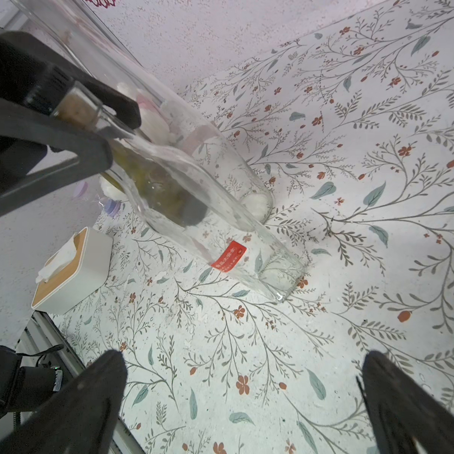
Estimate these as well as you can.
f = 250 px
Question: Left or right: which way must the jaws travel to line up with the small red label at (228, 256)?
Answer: left

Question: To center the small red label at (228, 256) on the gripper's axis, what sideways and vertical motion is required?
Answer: left: 1.5 centimetres, down: 3.8 centimetres

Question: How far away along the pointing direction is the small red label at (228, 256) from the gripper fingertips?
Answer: 12.6 centimetres

